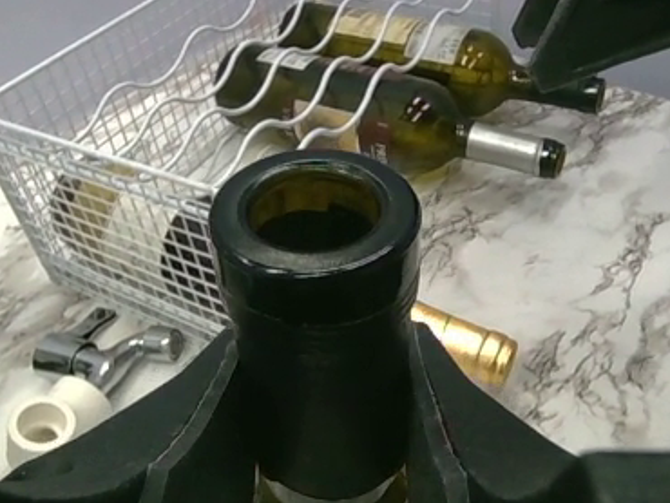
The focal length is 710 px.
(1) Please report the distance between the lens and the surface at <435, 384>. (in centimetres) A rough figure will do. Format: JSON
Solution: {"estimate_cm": 11}
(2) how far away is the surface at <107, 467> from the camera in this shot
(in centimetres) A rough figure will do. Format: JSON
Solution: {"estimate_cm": 8}
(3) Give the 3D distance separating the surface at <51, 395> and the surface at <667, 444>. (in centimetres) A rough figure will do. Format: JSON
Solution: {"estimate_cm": 34}
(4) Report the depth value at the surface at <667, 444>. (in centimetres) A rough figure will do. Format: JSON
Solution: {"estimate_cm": 38}
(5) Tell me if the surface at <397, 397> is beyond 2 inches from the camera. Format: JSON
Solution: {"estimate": true}
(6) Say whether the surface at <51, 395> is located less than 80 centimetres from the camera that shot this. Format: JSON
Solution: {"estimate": true}
